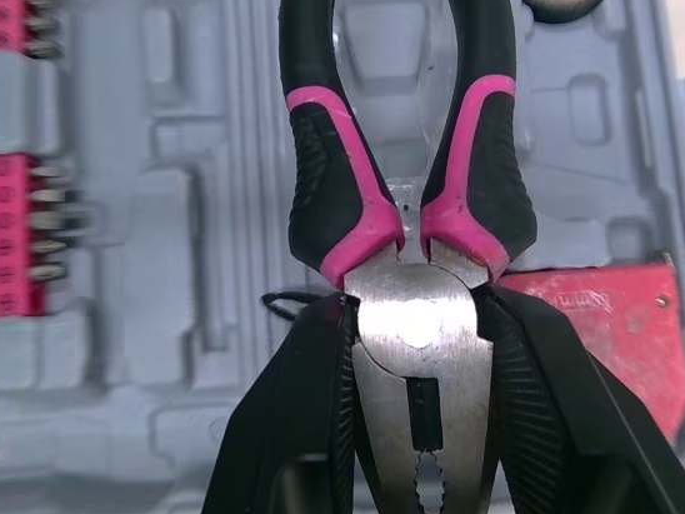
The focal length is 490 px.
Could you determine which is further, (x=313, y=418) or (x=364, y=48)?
(x=364, y=48)

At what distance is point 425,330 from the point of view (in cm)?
8.1

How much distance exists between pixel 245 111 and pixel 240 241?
39mm

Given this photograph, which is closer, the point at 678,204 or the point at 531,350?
the point at 531,350

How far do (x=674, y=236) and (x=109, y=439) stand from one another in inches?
6.99

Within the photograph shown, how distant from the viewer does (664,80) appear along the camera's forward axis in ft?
0.480

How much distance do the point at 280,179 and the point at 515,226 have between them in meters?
0.080

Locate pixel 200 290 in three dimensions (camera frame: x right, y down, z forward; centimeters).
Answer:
(-4.0, 1.0, 14.2)

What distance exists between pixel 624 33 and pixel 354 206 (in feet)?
0.424

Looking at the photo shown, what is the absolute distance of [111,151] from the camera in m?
0.152

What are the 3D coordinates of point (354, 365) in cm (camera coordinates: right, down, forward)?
(0.2, 1.8, 8.1)

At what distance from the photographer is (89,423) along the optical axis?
0.475ft

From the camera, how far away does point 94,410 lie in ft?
0.475

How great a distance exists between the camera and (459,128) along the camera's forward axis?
0.087 m

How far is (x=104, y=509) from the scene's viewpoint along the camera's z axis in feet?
0.449

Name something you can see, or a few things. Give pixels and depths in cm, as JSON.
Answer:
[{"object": "red tape measure", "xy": [605, 337], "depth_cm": 13.7}, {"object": "pink-and-black pliers", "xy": [475, 181], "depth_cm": 8.3}]

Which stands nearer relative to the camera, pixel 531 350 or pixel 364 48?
pixel 531 350

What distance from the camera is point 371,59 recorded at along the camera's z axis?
0.158 meters
